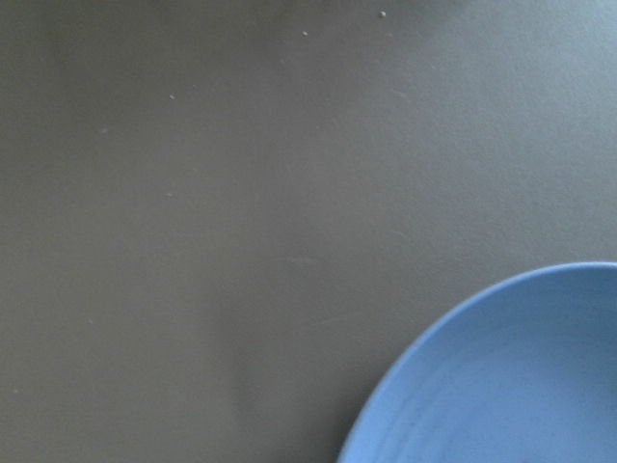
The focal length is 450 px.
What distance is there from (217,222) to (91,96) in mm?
78

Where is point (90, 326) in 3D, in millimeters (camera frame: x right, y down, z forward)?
(-85, 36, 175)

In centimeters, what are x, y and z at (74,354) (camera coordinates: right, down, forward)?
(-9.0, 4.6, 17.2)

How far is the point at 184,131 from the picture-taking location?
19.5cm

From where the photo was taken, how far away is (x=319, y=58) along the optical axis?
0.211m

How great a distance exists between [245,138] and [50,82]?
8.6 centimetres

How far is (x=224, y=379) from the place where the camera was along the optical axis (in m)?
0.178

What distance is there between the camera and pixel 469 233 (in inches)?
8.01

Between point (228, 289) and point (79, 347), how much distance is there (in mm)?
61

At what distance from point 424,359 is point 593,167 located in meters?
0.132

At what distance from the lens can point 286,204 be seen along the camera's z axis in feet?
0.639

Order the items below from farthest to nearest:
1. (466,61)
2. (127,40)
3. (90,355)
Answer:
(466,61) > (127,40) > (90,355)

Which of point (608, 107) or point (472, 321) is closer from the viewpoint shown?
point (472, 321)

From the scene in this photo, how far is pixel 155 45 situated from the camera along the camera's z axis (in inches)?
7.94

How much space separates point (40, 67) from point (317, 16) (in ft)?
0.414

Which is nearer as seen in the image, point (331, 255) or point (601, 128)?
point (331, 255)

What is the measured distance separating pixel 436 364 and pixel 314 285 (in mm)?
57

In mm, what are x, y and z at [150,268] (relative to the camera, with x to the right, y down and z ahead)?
(-64, 14, 182)

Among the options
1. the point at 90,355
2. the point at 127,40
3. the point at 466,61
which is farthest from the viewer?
the point at 466,61

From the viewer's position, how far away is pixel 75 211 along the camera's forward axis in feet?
0.600

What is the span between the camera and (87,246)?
18.1cm

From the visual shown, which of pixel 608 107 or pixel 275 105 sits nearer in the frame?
pixel 275 105

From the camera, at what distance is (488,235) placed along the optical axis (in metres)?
0.204
